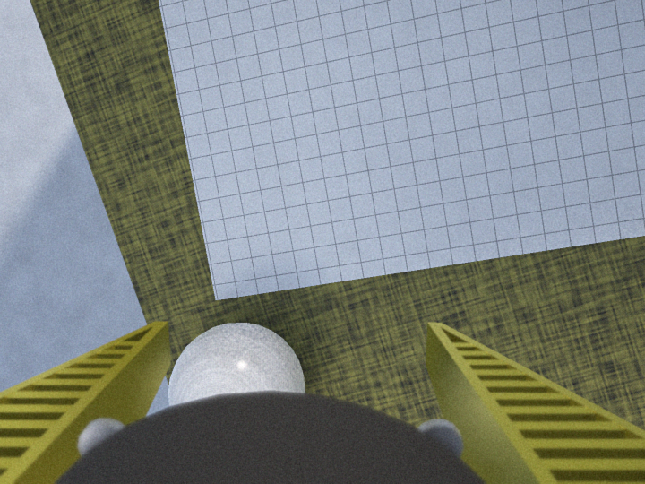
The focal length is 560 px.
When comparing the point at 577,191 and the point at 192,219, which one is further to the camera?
the point at 192,219

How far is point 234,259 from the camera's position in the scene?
0.26m

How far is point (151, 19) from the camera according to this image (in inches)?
10.13

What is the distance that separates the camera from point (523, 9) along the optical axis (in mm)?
234

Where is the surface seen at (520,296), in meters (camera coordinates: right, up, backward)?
(0.086, -0.024, -0.245)

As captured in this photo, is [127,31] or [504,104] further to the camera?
[127,31]

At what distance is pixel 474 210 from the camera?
24.4cm

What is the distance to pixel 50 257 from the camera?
1.15 m

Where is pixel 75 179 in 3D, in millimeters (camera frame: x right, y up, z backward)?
(-493, 124, -1128)

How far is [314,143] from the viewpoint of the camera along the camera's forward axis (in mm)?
252

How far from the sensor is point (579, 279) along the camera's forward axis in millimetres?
241

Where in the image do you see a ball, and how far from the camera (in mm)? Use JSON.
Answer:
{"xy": [235, 364], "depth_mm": 215}

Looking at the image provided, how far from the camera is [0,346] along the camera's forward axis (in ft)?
3.90

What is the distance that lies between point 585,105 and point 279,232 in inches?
5.56

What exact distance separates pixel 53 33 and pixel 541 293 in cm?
25.2

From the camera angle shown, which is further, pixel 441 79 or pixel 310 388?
pixel 310 388

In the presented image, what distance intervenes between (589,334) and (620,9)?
0.14 meters

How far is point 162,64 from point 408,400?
0.624ft
